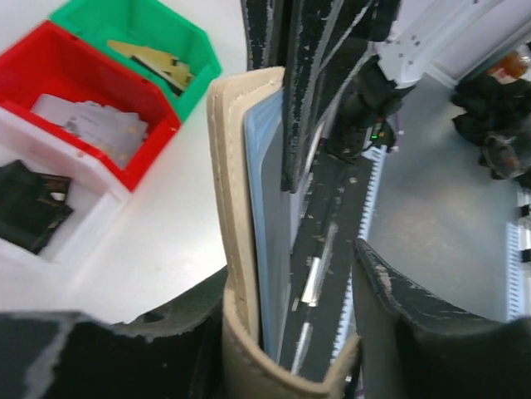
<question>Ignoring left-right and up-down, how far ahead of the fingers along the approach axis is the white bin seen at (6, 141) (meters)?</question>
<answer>0.227 m</answer>
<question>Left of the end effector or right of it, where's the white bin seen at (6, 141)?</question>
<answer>Left</answer>
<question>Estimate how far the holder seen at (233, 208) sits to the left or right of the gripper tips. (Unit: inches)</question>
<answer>0.6 in to the left</answer>
